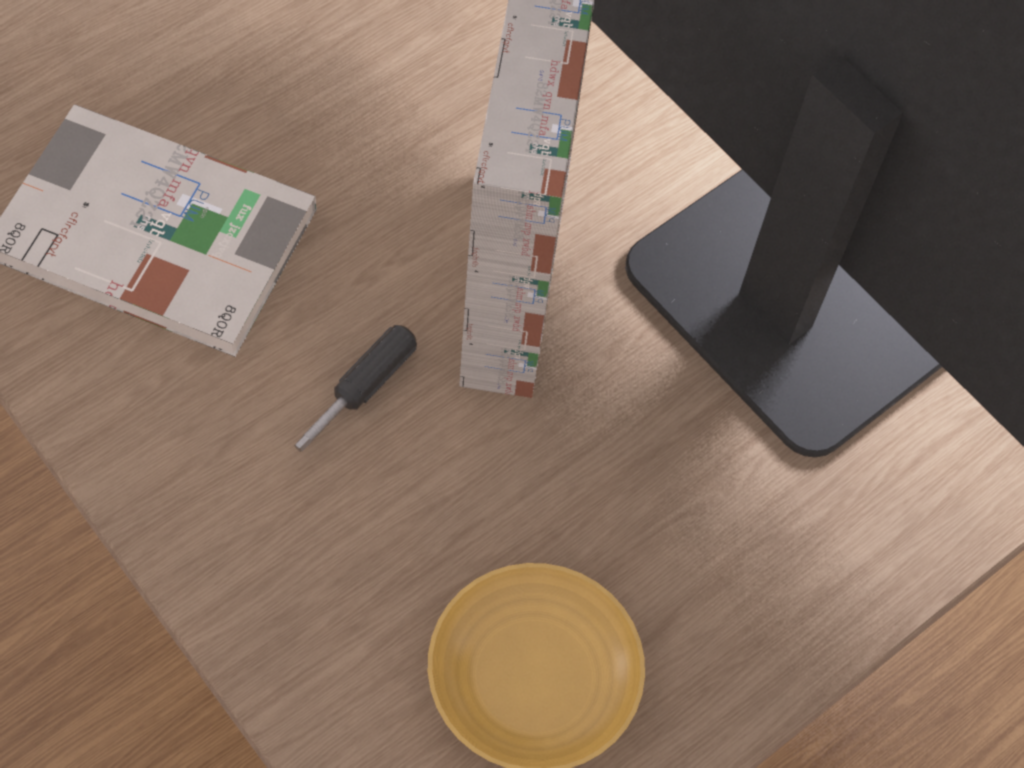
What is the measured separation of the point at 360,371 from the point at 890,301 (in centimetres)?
37.6

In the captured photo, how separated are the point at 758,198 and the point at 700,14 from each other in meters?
0.208

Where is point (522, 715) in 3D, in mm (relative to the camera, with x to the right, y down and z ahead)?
(7, 221, 1193)

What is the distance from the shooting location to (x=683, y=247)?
4.469 ft

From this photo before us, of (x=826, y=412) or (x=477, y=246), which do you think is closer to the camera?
(x=477, y=246)

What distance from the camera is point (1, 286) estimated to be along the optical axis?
1.324 m

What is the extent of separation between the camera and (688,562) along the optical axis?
125.5 cm

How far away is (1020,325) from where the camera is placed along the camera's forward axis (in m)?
1.126

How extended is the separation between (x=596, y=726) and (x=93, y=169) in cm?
56.3

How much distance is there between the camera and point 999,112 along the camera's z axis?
40.39 inches

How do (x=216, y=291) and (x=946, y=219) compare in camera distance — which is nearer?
(x=946, y=219)

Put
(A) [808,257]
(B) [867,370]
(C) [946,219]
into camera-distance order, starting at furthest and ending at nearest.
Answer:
(B) [867,370], (A) [808,257], (C) [946,219]

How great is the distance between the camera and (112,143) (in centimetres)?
136.3

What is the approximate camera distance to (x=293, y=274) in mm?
1343

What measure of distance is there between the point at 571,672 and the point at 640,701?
1.98 inches

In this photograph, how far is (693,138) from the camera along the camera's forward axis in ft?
4.663

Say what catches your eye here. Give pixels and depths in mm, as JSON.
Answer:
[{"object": "book", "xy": [153, 229], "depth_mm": 1330}, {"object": "box", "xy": [521, 191], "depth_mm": 1071}]

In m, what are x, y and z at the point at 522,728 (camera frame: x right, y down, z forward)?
(0.007, 0.229, 1.189)
